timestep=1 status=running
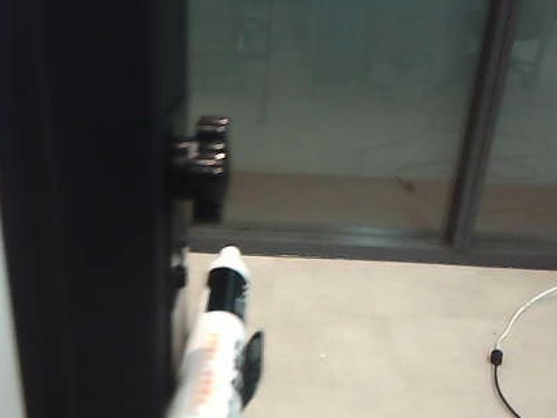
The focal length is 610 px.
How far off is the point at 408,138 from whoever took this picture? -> Approx. 1804 mm
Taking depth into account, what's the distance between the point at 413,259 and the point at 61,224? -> Approx. 1884 mm
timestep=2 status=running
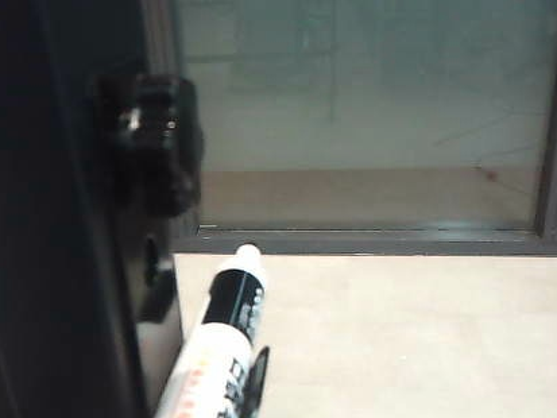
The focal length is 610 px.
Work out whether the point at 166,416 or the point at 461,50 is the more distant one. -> The point at 461,50
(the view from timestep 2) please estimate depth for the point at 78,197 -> Approx. 80 mm
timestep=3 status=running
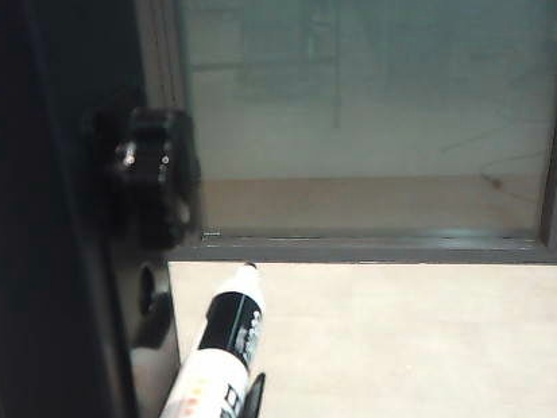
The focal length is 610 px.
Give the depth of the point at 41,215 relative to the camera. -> Approx. 79 mm
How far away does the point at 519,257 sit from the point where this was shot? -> Approx. 1821 mm
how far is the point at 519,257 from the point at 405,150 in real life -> Approx. 459 mm
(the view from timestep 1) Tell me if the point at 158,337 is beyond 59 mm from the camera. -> Yes
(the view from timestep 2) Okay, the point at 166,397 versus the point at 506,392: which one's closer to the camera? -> The point at 166,397
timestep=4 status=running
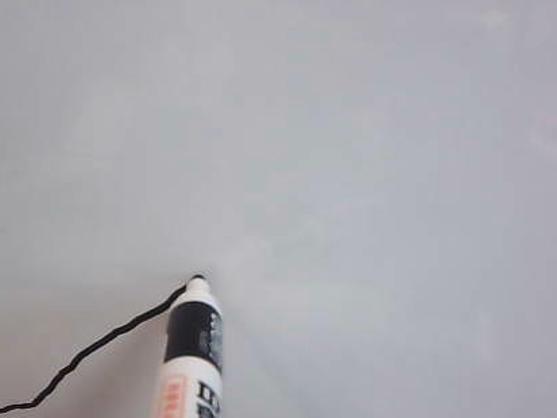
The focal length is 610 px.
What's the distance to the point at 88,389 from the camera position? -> Approx. 208 mm
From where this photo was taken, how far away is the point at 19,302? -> Approx. 207 mm
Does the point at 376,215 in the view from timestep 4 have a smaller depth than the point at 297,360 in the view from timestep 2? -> Yes
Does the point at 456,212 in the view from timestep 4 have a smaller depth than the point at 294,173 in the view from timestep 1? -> Yes
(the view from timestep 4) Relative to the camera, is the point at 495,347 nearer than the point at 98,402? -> Yes
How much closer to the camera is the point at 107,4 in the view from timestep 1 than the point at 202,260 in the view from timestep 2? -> 1692 mm
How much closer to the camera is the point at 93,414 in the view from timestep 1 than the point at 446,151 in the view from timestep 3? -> 1617 mm
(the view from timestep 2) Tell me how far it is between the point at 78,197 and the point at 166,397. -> Approx. 42 mm
